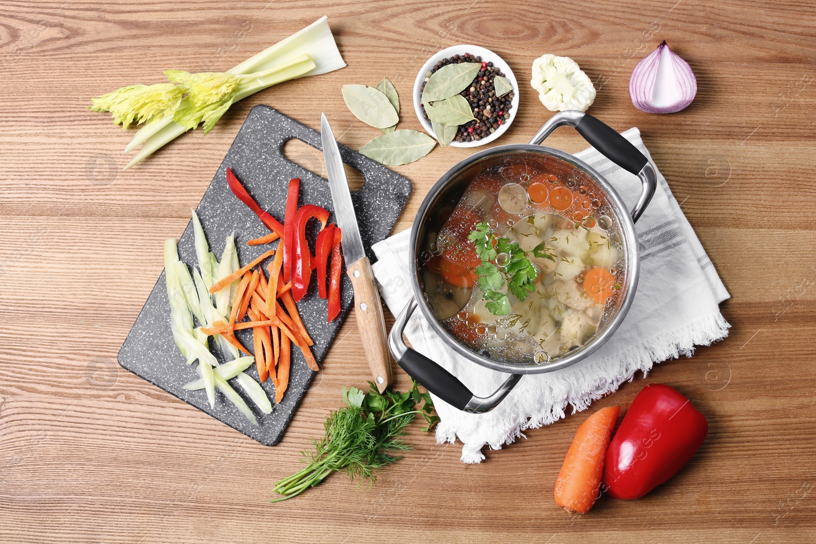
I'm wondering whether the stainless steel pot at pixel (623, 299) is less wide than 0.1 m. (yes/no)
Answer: no
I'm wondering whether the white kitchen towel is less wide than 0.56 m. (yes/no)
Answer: yes
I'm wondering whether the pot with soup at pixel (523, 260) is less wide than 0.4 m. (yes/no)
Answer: yes
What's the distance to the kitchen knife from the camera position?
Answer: around 0.616 m
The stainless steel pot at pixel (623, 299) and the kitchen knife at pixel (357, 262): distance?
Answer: around 0.243 m
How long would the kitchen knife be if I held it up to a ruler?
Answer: around 0.272 m
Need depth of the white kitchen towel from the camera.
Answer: around 0.617 m
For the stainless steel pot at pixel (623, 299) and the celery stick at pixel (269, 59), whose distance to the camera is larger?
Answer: the celery stick
